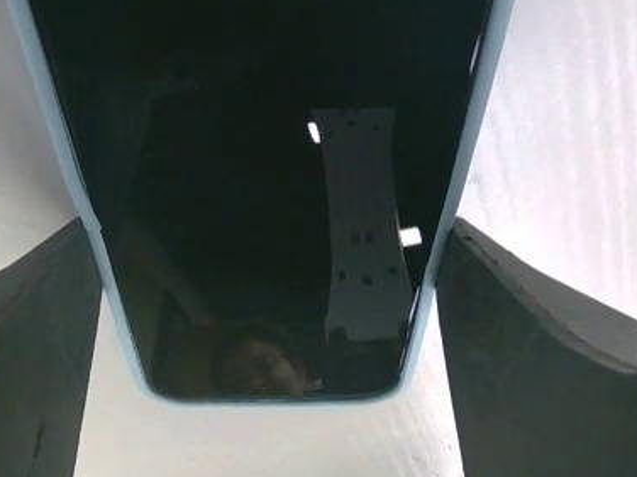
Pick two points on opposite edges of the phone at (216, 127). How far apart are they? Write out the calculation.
True span ≈ 7.5 cm
Endpoints: (49, 127), (478, 127)
Apparent span = 478 - 49 = 429 px
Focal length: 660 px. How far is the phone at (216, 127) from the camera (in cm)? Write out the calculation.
Depth = focal length · true span / apparent span = 660 · 7.5 / 429 = 11.5 cm
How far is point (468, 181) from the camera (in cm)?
14.6
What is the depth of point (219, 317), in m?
0.152
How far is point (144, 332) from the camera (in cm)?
15.5
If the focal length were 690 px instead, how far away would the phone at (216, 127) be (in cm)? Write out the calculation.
Depth = focal length · true span / apparent span = 690 · 7.5 / 429 = 12.1 cm
